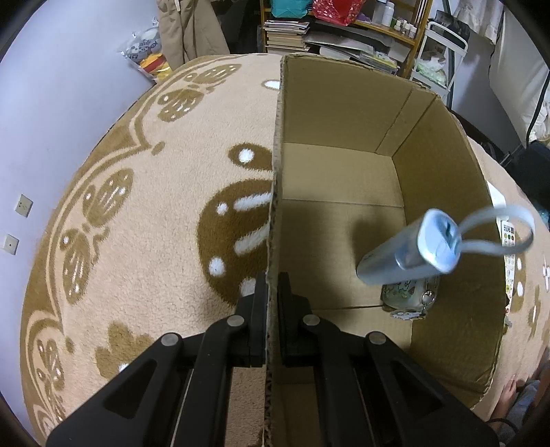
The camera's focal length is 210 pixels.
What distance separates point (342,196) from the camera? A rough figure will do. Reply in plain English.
From the viewpoint of this photo, point (342,196) is 198 mm away.
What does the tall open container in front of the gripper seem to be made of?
It seems to be made of brown cardboard.
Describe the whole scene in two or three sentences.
A tall open box stands on a tan and brown patterned cloth, with a pale cylindrical item and a smaller printed item inside it. Black gripper fingers reach in from the bottom of the view. Behind are a pale wall, a hanging tan garment and a cluttered shelf.
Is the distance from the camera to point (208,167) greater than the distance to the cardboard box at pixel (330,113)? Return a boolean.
True
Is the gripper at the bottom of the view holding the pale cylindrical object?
No, the pale cylindrical object is not between the gripper's fingers.
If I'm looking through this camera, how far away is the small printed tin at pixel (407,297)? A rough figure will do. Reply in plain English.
From the look of it, the small printed tin at pixel (407,297) is 130 mm from the camera.
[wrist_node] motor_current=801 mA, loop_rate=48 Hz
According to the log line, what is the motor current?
801 mA
